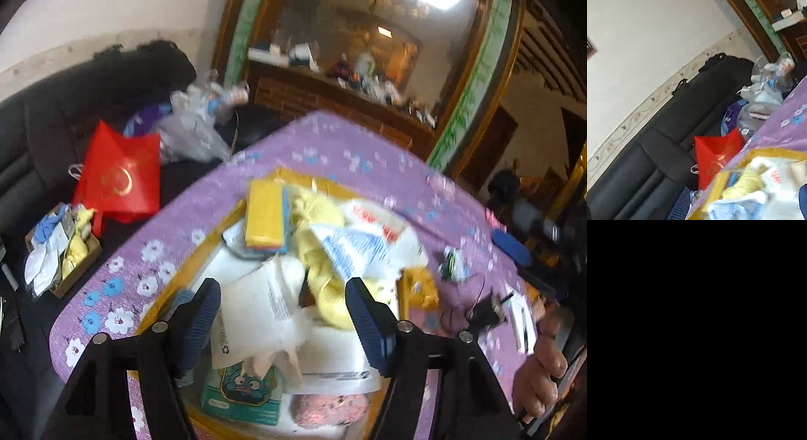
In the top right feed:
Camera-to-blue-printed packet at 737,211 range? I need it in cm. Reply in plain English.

By my estimate, the blue-printed packet at 737,211 is 20.0 cm from the camera.

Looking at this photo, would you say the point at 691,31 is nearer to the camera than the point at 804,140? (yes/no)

no

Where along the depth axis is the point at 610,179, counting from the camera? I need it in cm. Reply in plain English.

The depth of the point at 610,179 is 113.4 cm.

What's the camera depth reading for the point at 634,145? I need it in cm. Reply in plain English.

The point at 634,145 has a depth from the camera of 121.5 cm.

